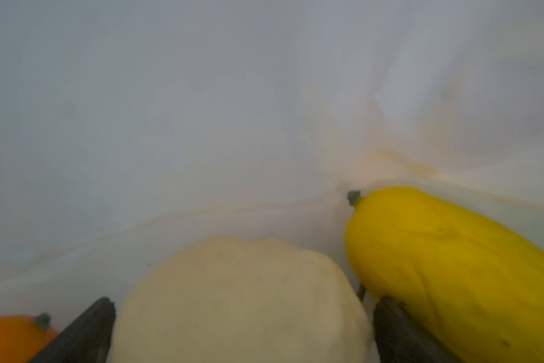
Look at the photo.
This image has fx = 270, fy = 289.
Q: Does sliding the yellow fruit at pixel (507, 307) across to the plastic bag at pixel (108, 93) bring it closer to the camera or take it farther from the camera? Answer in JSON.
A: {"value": "farther"}
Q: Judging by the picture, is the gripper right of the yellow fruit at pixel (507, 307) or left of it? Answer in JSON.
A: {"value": "left"}
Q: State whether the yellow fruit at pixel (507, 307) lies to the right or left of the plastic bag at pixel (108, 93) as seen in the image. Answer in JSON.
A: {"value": "right"}
